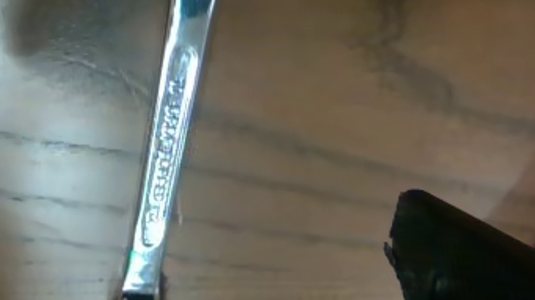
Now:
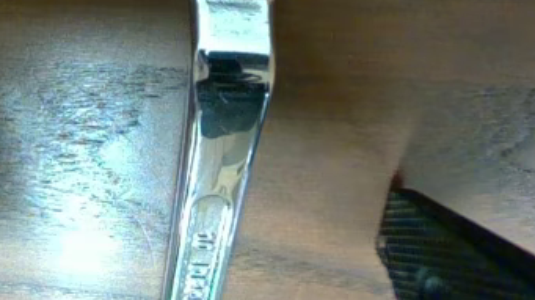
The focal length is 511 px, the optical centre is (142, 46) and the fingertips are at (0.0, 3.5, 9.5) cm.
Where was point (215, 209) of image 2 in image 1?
[186, 59]
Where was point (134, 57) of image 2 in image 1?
out of view
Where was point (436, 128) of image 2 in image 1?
[337, 21]
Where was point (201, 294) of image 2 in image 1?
[174, 134]
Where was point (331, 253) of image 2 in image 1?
[267, 122]
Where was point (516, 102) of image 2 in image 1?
[390, 5]
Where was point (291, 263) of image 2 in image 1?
[238, 128]
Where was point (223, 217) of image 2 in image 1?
[191, 66]
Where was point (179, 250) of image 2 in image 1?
[160, 96]
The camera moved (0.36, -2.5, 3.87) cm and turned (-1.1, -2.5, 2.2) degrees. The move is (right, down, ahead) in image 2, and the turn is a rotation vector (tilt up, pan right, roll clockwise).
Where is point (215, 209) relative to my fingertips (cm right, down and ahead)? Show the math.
Same point in image 1: (186, 59)
Lens distortion: small
Without the rotation = (186, 59) rotated by (1.1, 2.5, -2.2) degrees = (209, 47)
Disparity in y = 47 − 209 = -162 px
Pixels from centre = 47 − 46 = 1 px
Depth = (focal length × move down − pixels from centre × move ahead) / disparity = (511 × (-2.5) − 1 × 3.87) / (-162) = (-1277.5 − 3.87) / (-162) = -1281.37 / (-162) = 7.9 cm
Right of the camera = (x − centre x) × depth / focal length = (215 − 142) × 7.9 / 511 = 1.1 cm
Down from the camera = (y − centre y) × depth / focal length = (209 − 46) × 7.9 / 511 = 2.5 cm
From the fingertips = (right, down, depth) − fingertips = (1.1, 2.5, 7.9) − (0.0, 3.5, 9.5) = (1.1, -1.0, -1.6) cm
Would closing now pinch that exact spot? maybe
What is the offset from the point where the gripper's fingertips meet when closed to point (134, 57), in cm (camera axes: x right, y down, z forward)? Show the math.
Same point in image 1: out of view, so can't triangulate
Estimated depth ≈ 8.2 cm
Right of the camera = (x − centre x) × depth / focal length = (134 − 142) × 8.2 / 511 = -0.1 cm
Down from the camera = (y − centre y) × depth / focal length = (57 − 46) × 8.2 / 511 = 0.2 cm
From the fingertips = (right, down, depth) − fingertips = (-0.1, 0.2, 8.2) − (0.0, 3.5, 9.5) = (-0.1, -3.3, -1.3) cm
Would closing now pinch that exact spot? no
